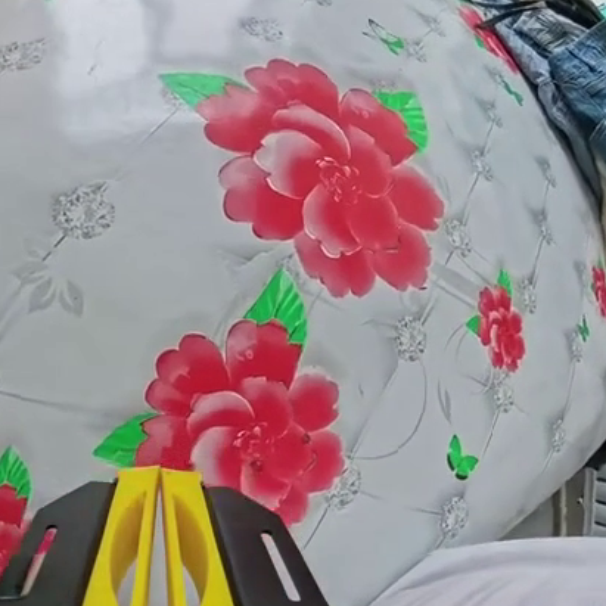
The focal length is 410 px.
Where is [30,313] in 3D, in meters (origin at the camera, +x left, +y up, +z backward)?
(0.129, 0.004, -0.176)

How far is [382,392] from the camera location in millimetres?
266

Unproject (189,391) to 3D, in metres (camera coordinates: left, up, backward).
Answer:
(0.058, -0.044, -0.205)

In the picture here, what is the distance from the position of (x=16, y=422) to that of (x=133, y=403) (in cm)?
6.0

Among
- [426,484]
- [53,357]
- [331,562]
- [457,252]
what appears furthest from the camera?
[457,252]

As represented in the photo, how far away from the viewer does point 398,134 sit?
34.1 cm

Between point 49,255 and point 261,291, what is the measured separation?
0.12 metres

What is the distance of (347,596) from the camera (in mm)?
219

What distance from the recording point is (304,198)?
0.896ft

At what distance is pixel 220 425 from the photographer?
0.21m

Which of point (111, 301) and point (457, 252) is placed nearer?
point (111, 301)

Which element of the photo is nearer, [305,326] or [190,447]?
[190,447]

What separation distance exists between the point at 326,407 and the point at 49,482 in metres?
0.16

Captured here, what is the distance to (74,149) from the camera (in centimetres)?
21.1

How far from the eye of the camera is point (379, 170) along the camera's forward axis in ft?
1.04

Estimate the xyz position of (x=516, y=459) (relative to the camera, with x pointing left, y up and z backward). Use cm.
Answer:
(-19.1, -11.3, -33.0)

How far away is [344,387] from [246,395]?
0.06 metres

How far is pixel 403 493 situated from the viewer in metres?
0.26

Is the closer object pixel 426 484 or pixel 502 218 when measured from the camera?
pixel 426 484

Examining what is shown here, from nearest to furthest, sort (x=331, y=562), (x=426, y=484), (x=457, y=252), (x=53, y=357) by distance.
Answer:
(x=53, y=357) → (x=331, y=562) → (x=426, y=484) → (x=457, y=252)

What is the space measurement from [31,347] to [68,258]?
0.163 feet

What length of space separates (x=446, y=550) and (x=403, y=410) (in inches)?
4.37

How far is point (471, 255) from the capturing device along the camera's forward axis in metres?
0.35
